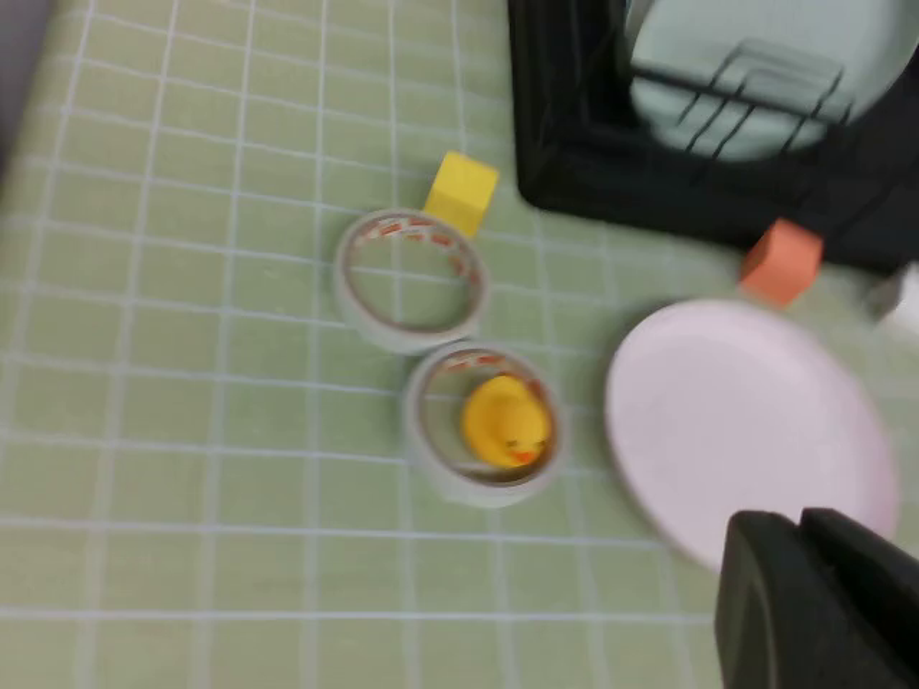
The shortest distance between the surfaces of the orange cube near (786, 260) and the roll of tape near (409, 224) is 187 millimetres.
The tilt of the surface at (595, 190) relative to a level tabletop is 78 degrees.
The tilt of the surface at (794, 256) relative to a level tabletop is 2 degrees.
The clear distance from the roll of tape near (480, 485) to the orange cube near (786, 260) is 184 millimetres.
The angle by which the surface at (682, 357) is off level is 1 degree.
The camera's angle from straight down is 35 degrees.
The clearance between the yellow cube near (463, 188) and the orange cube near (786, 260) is 184 millimetres.
